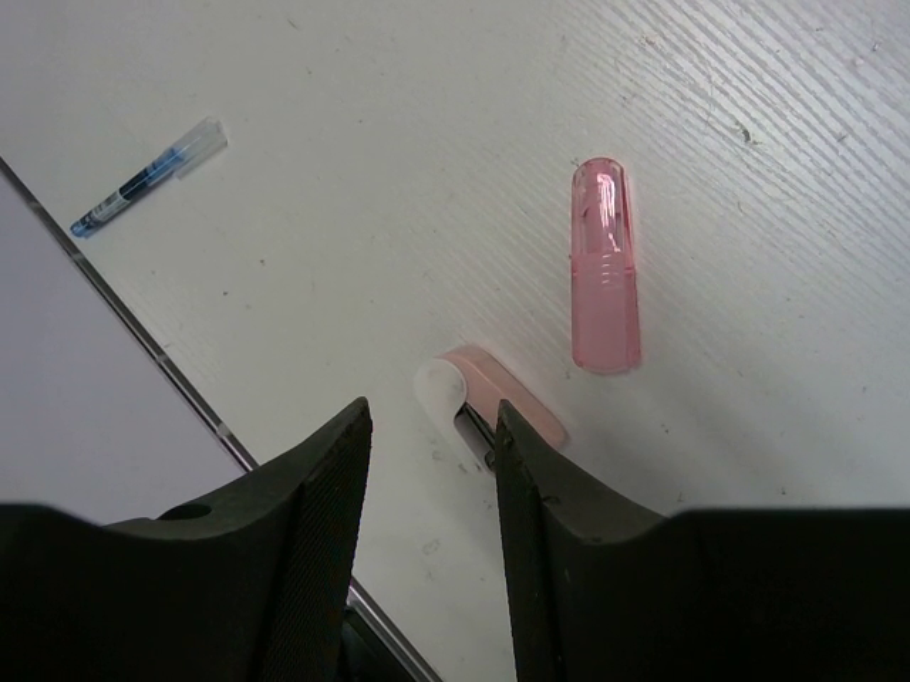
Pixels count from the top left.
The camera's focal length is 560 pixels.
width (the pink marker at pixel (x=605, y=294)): 24 mm.
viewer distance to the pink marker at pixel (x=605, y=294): 222 mm.
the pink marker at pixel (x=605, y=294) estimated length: 85 mm.
